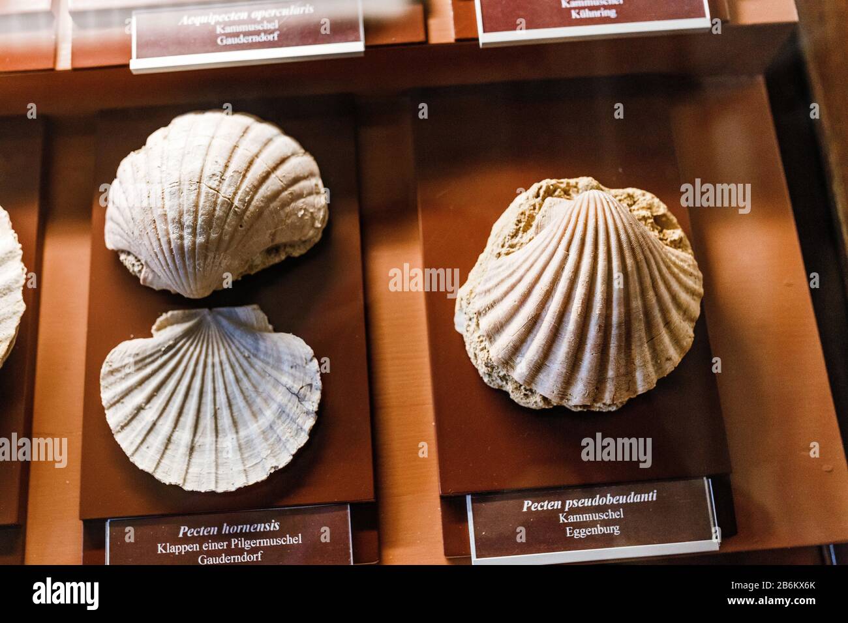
1. what length is the display label near (x=593, y=524)
In millimetres, please. Just the number.
86
2. what length is the wooden display panel near (x=463, y=231)
In millimetres, please. Just the number.
152
3. Test: the wooden display panel near (x=463, y=231) width greater than 200 millimetres? Reply YES or NO.
NO
4. Wider than 37 millimetres? I mean the fossil scallop shell near (x=581, y=296). Reply YES or NO.
YES
